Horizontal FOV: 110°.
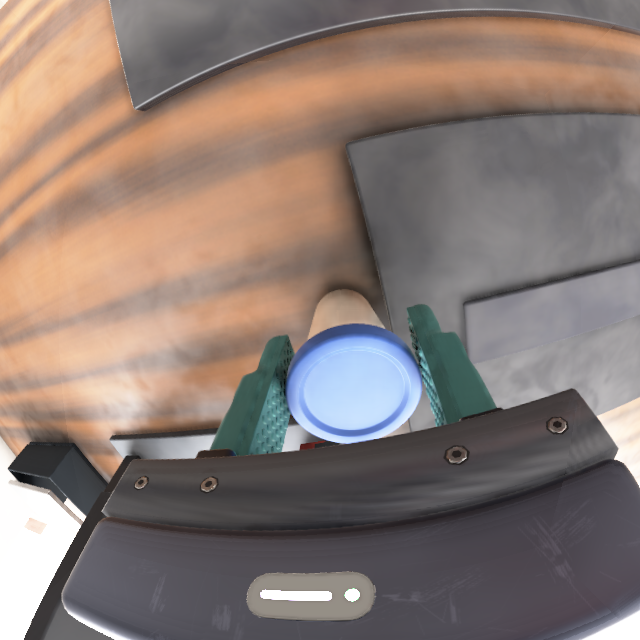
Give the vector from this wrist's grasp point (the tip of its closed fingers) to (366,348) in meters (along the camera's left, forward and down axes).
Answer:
(-0.002, -0.038, 0.001)

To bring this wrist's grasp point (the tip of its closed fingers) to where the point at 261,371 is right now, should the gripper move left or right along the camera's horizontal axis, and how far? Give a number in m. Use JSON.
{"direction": "left", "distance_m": 0.037}

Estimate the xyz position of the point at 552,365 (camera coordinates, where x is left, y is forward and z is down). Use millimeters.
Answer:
(-149, 176, 29)

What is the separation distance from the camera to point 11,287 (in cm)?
20.4

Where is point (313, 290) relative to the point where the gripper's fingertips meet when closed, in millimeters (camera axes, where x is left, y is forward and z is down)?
(18, 35, -26)

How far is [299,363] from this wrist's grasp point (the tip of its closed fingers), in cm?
4.2

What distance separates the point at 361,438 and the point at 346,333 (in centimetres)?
4.9

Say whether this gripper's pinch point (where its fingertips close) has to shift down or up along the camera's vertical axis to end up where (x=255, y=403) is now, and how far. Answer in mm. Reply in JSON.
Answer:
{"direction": "down", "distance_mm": 19}

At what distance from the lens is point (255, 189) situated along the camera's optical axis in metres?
0.164

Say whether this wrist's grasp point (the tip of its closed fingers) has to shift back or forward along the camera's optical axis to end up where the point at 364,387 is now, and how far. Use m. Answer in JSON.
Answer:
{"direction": "back", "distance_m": 0.030}

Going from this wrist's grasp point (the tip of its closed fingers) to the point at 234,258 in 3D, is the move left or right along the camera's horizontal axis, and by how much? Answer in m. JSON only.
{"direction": "left", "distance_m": 0.063}

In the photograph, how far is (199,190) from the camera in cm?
16.6

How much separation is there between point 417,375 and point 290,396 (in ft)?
0.157

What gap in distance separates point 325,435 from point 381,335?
4.9cm

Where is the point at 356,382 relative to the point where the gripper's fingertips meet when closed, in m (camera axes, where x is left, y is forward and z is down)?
(0.001, -0.031, 0.014)

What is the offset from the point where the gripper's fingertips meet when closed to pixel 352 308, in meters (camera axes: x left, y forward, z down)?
(0.000, -0.003, -0.014)

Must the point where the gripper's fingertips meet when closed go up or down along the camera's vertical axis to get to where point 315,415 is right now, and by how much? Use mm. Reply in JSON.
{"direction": "down", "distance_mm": 29}

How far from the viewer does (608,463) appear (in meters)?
0.037

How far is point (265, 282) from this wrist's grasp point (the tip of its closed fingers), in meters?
0.065

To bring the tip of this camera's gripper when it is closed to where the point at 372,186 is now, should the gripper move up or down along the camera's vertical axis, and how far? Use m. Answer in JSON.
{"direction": "up", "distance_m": 0.070}
